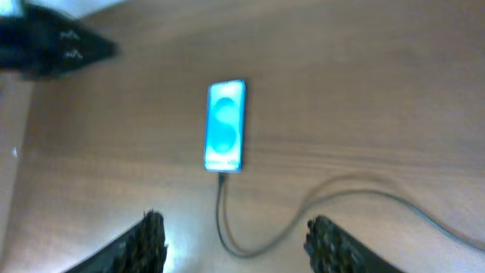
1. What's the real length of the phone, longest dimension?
16.3 centimetres
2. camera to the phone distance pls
44.2 centimetres
